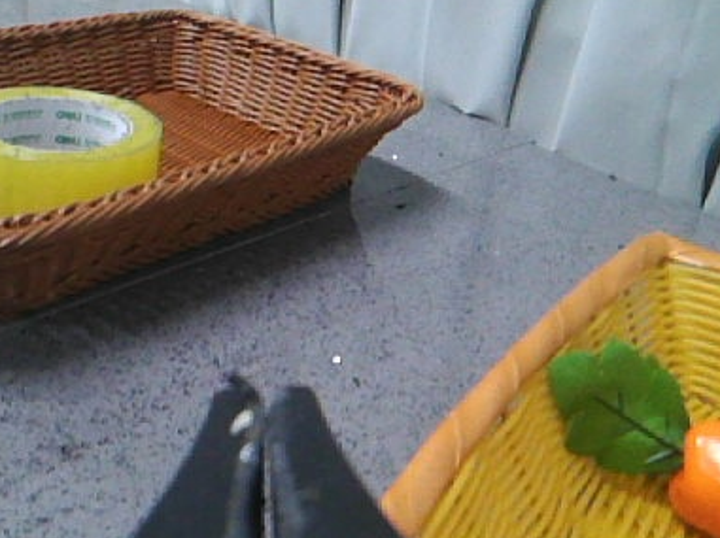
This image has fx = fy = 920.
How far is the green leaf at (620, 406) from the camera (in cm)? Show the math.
Real span: about 4.9 cm
Edges: (605, 348), (638, 472)
Span in pixels = sqrt((638 - 605)^2 + (472 - 348)^2) = 128 px
Depth = focal length * real span / span in pixels = 920 * 4.9 / 128 = 35.2 cm
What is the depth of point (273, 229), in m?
0.53
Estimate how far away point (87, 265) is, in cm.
42.8
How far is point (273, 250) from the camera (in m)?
0.51
